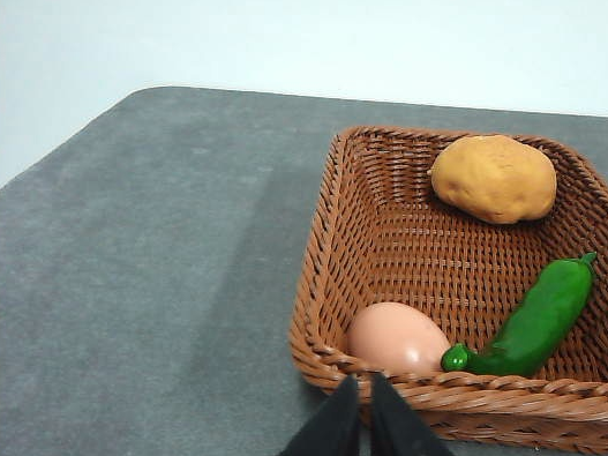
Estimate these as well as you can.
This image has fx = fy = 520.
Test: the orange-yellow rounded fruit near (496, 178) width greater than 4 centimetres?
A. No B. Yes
B
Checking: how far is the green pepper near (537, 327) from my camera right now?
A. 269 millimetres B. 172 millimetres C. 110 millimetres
A
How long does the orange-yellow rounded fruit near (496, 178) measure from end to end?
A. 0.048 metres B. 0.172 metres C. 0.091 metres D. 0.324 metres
C
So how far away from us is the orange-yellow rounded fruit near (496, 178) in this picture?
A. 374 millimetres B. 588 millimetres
A
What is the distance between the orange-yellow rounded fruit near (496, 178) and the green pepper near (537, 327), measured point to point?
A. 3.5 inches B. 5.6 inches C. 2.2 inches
B
